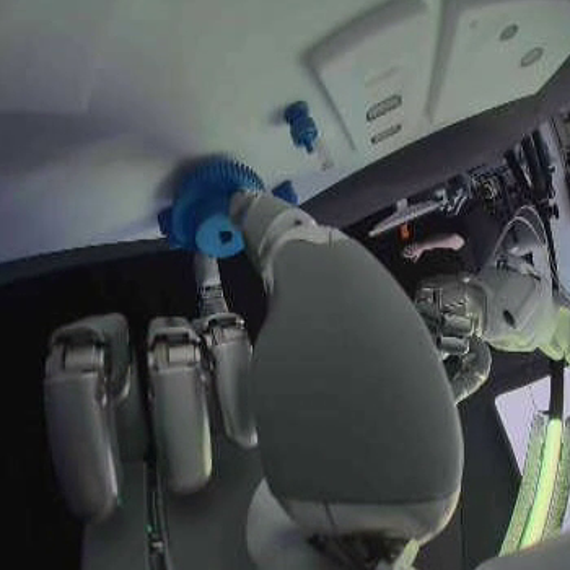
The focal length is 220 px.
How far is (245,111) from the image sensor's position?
3.57 inches

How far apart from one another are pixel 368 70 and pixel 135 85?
9.5 centimetres

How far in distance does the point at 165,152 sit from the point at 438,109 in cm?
19.6

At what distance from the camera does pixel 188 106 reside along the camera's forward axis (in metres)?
0.072

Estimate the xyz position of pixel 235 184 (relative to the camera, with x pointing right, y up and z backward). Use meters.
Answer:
(-0.029, 0.047, -0.122)

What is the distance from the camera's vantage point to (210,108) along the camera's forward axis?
0.079m

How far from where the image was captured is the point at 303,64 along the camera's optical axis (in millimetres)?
75

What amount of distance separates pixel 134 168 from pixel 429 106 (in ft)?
0.634

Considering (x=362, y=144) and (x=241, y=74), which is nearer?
(x=241, y=74)

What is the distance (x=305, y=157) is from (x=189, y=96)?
10.7cm

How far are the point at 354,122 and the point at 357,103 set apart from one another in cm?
1.8

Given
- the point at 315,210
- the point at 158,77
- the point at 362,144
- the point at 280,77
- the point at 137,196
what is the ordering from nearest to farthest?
the point at 158,77, the point at 280,77, the point at 137,196, the point at 362,144, the point at 315,210

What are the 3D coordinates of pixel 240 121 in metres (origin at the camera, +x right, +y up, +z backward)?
(-0.021, 0.065, -0.095)

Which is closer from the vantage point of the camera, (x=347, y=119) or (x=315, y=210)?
(x=347, y=119)

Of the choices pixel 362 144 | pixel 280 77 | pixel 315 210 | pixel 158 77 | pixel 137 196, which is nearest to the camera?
pixel 158 77

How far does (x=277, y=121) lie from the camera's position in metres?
0.107

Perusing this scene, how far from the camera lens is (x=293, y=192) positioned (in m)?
0.191

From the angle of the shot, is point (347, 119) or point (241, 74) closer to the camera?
point (241, 74)

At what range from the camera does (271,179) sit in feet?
0.571

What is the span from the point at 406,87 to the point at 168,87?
0.121 metres

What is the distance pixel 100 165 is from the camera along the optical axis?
7.0 cm

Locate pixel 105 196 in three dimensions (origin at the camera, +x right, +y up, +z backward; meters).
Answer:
(-0.095, 0.039, -0.089)

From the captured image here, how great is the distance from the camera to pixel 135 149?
0.076 m
